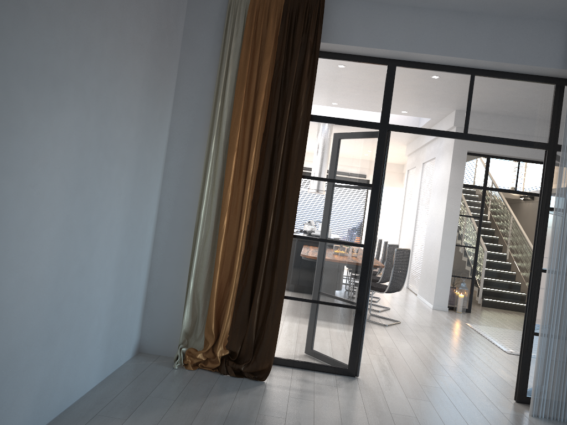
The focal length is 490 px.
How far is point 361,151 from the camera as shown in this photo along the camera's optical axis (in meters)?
4.17

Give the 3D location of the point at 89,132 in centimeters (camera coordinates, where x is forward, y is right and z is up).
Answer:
(269, -106, 37)

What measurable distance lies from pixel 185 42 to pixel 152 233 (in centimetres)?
160

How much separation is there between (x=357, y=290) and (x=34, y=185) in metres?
2.72

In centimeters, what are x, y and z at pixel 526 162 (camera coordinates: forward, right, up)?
(833, 412, 63)

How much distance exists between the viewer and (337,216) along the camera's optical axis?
164 inches

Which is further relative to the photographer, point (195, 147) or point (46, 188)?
point (195, 147)

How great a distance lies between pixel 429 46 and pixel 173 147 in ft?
7.31

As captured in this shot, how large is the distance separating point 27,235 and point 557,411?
388cm

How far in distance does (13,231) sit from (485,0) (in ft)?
11.5

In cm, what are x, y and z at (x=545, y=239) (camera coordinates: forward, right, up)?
(404, 215, -33)

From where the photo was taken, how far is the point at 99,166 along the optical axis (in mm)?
2866

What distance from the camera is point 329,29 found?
3992 millimetres

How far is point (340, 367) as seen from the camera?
413 cm

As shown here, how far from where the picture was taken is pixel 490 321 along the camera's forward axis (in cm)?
777

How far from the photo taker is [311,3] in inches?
154

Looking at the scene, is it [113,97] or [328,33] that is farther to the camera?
[328,33]

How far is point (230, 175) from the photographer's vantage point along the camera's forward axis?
3.89 m

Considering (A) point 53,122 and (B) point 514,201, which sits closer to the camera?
(A) point 53,122

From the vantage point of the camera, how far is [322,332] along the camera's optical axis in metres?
4.14

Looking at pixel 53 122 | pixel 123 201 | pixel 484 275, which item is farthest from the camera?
pixel 484 275

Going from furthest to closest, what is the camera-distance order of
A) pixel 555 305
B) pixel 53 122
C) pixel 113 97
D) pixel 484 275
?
pixel 484 275
pixel 555 305
pixel 113 97
pixel 53 122

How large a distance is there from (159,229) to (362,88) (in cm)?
208
